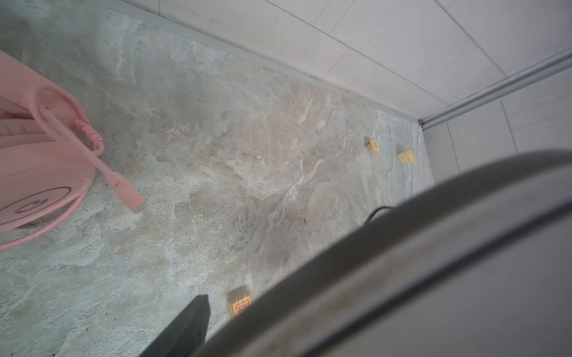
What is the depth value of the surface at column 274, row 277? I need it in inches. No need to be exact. I'd say 12 in.
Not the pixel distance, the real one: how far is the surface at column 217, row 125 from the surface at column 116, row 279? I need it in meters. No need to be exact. Looks like 0.22 m.
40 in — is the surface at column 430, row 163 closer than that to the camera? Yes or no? Yes
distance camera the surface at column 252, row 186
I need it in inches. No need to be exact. It's 12 in away.
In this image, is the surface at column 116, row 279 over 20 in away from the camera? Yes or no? No
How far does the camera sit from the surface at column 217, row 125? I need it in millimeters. 303 mm from the camera.
